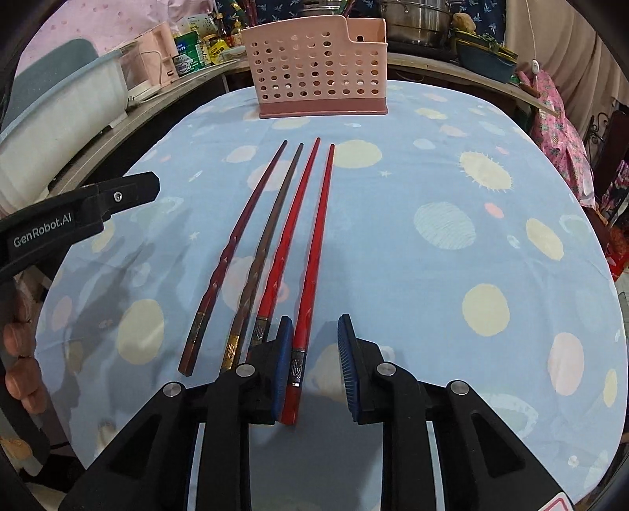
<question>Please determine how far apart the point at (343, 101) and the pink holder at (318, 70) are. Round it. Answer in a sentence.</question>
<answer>From the point at (343, 101) to the pink holder at (318, 70) it is 2 inches.</answer>
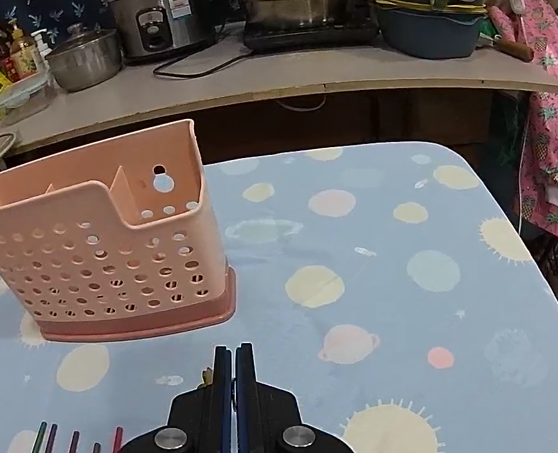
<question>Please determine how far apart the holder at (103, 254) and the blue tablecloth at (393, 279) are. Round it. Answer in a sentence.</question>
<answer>From the holder at (103, 254) to the blue tablecloth at (393, 279) it is 9 inches.</answer>
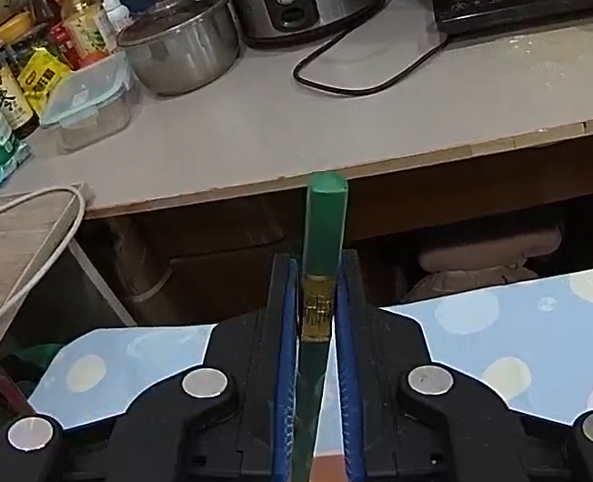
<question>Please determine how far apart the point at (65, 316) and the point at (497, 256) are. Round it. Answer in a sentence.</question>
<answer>From the point at (65, 316) to the point at (497, 256) it is 31 inches.</answer>
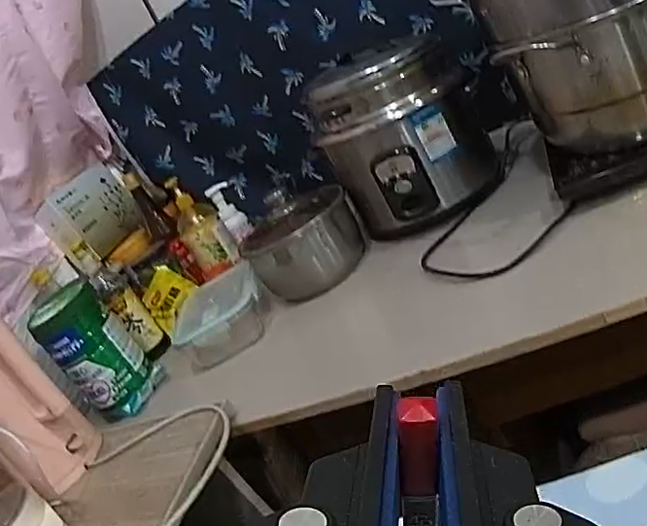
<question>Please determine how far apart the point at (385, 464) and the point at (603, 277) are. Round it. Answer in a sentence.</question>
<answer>From the point at (385, 464) to the point at (603, 277) it is 21 inches.</answer>
